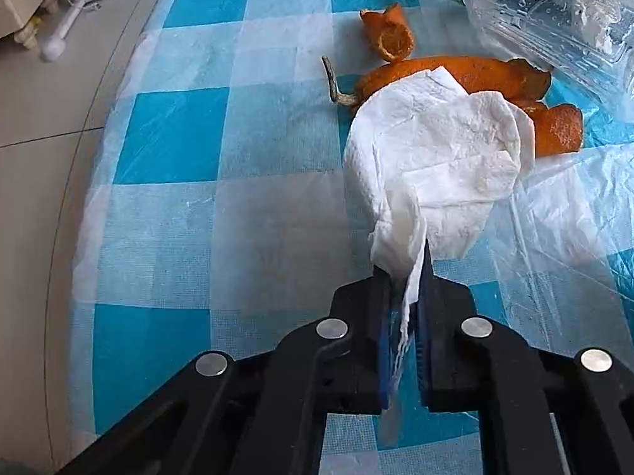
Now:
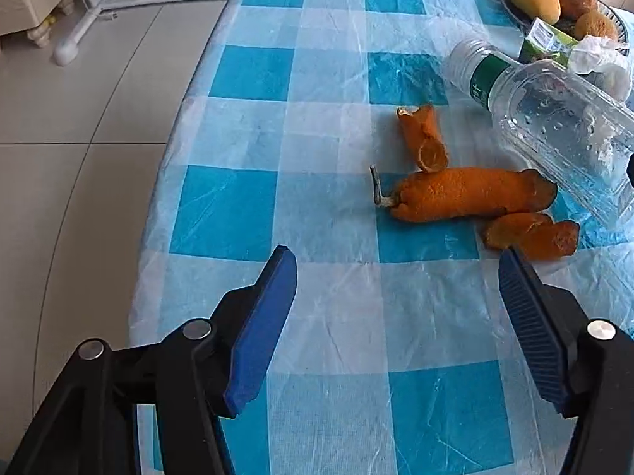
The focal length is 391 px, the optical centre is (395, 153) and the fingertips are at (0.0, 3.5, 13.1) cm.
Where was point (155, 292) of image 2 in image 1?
[97, 228]
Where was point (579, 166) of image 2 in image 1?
[569, 34]
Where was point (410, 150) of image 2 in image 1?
[373, 45]
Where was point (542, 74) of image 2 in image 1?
out of view
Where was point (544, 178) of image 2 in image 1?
[535, 69]
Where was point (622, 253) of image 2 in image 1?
out of view
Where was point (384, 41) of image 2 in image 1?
out of view
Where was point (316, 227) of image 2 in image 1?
[268, 138]
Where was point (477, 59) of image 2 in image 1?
out of view
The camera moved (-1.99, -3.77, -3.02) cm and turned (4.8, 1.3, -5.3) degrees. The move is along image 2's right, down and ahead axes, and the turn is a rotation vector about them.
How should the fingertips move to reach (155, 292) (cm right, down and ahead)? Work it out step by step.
Match in image 1: (97, 228)
Lens distortion: too large to triangulate
Depth by eye ~ 16.1 cm
Right of the camera ~ -12.1 cm
Down from the camera ~ 7.1 cm
From the fingertips = (right, down, depth) - fingertips = (-12.1, 7.1, 16.1) - (0.0, 3.5, 13.1) = (-12.1, 3.6, 3.0) cm
Is that point where the fingertips would close? no
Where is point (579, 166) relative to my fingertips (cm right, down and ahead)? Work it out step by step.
Match in image 1: (569, 34)
Lens distortion: too large to triangulate
Depth by eye ~ 18.8 cm
Right of the camera ~ 9.6 cm
Down from the camera ~ 0.7 cm
From the fingertips = (right, down, depth) - fingertips = (9.6, 0.7, 18.8) - (0.0, 3.5, 13.1) = (9.6, -2.8, 5.7) cm
Is that point where the fingertips would close? no
